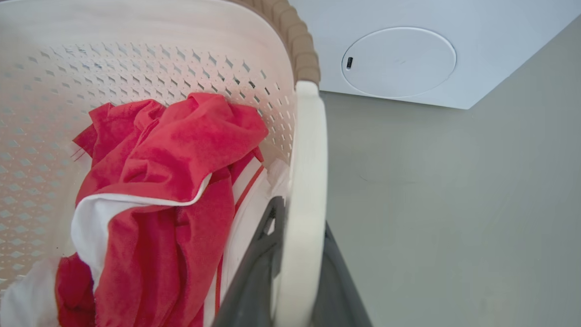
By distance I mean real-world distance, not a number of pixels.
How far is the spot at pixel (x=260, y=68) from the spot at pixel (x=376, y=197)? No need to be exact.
15 centimeters
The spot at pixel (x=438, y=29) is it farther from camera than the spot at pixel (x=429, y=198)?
No
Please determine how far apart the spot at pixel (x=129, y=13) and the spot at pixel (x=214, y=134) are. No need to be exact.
8 centimeters
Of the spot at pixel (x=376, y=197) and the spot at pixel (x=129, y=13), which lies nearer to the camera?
The spot at pixel (x=129, y=13)
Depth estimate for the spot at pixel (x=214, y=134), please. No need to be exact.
14 centimeters
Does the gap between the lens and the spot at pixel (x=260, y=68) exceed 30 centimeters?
No
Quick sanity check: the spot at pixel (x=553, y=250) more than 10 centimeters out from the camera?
Yes
